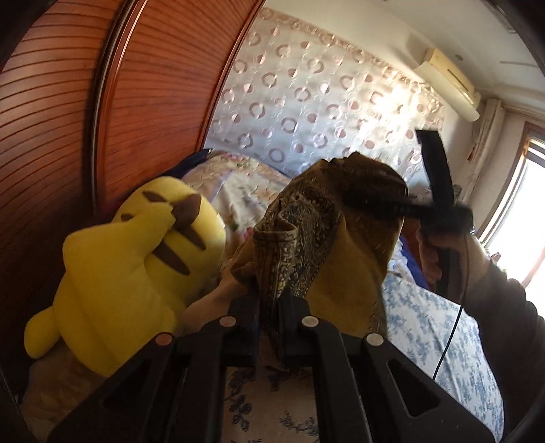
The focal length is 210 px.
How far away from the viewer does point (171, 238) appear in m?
0.293

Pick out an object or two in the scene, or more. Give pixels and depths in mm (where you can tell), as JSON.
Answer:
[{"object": "yellow plush toy", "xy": [136, 266], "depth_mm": 210}, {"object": "small mustard-and-brown patterned garment", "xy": [324, 239]}, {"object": "slatted wooden wardrobe", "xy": [153, 102], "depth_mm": 473}, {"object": "window", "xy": [525, 204]}, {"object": "blue-flowered sheet", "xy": [443, 334]}]

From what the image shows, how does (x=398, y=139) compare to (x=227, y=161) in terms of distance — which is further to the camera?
(x=398, y=139)

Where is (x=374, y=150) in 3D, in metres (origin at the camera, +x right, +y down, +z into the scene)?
(1.005, -0.739, 1.752)

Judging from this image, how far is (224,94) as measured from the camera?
5.384 ft

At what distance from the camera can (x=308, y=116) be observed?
1.691m

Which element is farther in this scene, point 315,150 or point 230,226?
point 315,150

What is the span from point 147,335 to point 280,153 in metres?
1.910

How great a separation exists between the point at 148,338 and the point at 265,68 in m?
2.020

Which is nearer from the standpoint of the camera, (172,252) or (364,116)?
(172,252)

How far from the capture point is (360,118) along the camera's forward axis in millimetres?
1627

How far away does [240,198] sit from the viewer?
869 mm

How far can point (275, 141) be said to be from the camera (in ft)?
6.034

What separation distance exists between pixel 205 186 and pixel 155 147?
24.7cm

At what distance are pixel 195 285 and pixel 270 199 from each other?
74.5 centimetres

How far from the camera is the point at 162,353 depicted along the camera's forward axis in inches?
2.22

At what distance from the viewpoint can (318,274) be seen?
0.532 ft

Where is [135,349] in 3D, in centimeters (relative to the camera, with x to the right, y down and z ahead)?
(-14.2, 12.9, 15.9)
